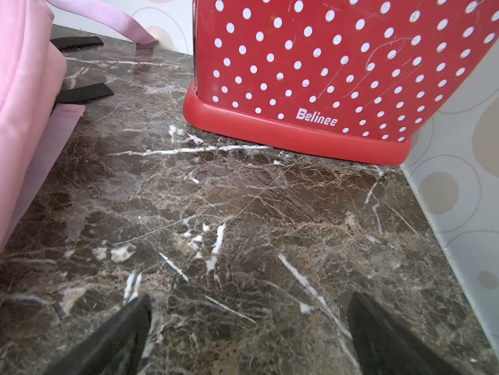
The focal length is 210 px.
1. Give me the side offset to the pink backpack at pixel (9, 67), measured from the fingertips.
0.161 m left
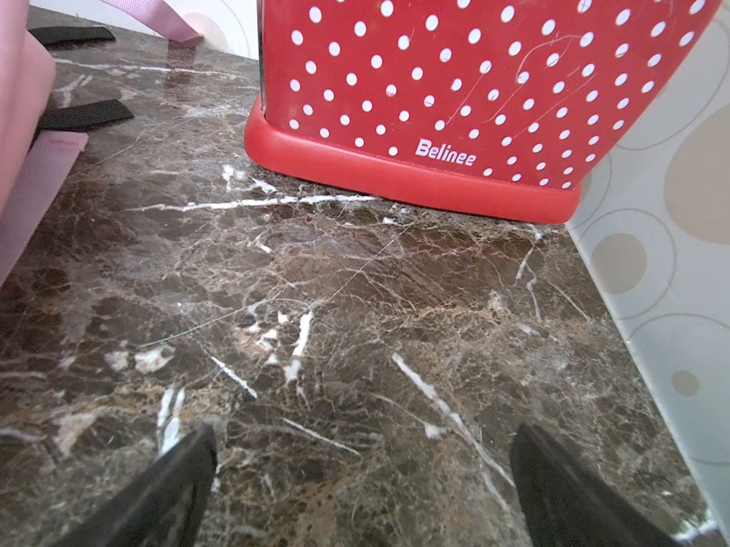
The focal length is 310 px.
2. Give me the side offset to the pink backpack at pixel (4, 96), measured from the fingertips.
0.159 m left
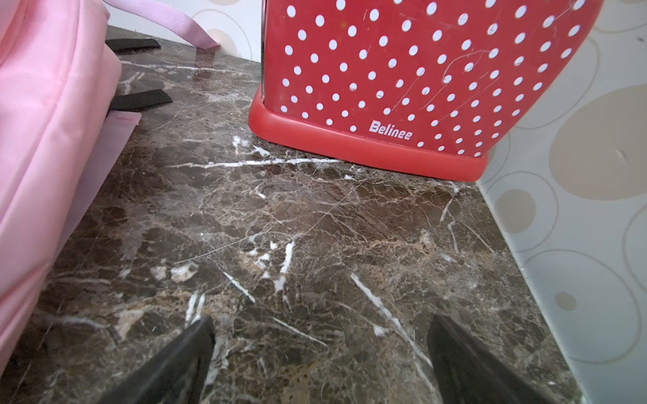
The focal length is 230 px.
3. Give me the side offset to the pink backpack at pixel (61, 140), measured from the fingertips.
0.143 m left
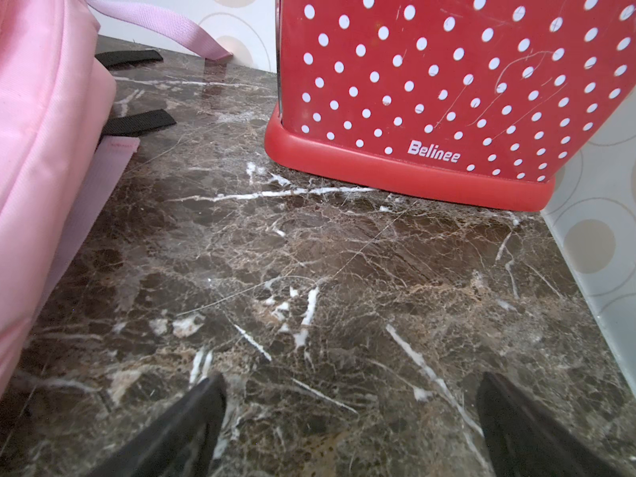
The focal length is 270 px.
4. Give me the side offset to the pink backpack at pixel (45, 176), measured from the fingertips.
0.146 m left
